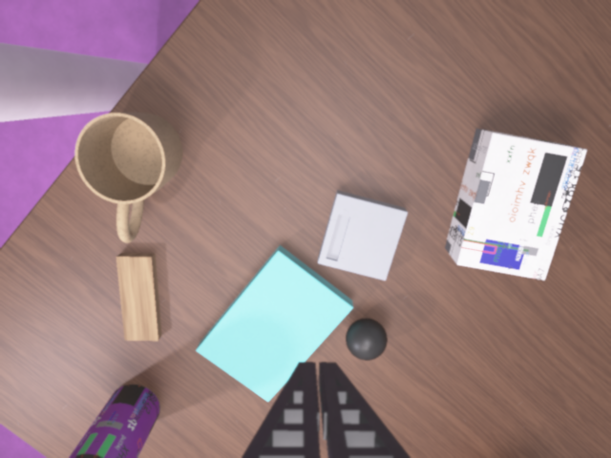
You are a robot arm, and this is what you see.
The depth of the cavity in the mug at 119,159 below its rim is 6 cm.
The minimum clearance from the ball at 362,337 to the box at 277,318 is 1 cm.
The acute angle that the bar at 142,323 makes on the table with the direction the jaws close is 89 degrees.
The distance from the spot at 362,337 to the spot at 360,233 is 10 cm.
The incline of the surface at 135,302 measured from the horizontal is 0 degrees.
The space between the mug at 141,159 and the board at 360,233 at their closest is 14 cm.
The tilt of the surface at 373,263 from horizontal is 0 degrees.
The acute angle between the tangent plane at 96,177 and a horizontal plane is 89 degrees.
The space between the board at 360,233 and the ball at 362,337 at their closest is 4 cm.
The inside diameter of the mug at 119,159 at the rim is 7 cm.
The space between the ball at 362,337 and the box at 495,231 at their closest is 9 cm.
